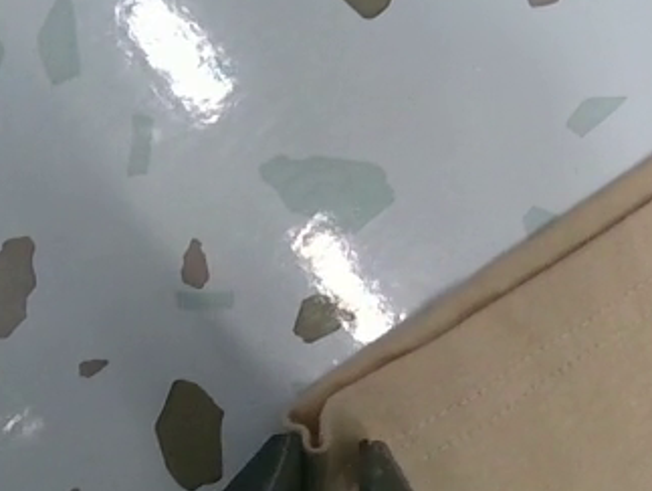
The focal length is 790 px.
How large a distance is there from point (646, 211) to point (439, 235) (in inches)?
1.76

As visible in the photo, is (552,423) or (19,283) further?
(552,423)

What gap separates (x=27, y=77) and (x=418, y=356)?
86 mm

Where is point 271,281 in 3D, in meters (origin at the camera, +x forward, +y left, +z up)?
(0.147, 0.010, -0.007)

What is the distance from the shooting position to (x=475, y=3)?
0.152 m

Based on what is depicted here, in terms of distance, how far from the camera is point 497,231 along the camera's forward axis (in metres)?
0.156

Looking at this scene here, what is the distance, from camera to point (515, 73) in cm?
15.5

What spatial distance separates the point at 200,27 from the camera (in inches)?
5.62

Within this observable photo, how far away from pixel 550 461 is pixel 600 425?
0.014 m

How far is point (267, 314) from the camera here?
147mm

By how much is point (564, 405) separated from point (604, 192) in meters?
0.045

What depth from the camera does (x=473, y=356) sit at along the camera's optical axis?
0.510 ft

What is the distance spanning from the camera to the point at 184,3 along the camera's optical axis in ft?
0.466

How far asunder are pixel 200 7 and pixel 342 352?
67 millimetres

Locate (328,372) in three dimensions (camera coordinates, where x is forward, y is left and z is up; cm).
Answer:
(15.0, 0.0, -2.4)

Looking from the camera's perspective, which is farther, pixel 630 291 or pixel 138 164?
pixel 630 291

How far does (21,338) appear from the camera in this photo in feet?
0.455

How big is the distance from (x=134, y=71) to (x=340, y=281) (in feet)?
0.170

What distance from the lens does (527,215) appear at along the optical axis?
6.17 inches

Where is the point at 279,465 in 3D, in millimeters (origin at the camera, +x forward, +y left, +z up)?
(125, 7, -35)
